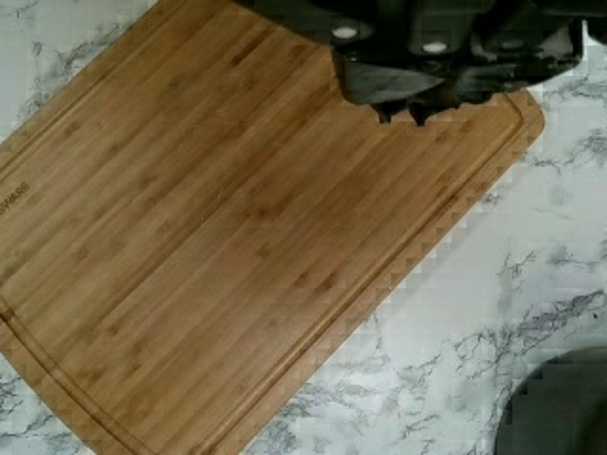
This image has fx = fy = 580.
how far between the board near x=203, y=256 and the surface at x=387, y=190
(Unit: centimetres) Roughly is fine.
15 cm
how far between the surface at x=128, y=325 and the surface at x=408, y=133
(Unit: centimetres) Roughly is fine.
25 cm
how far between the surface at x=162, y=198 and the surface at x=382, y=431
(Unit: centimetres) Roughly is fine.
23 cm
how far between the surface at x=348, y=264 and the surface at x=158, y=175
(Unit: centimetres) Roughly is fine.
16 cm
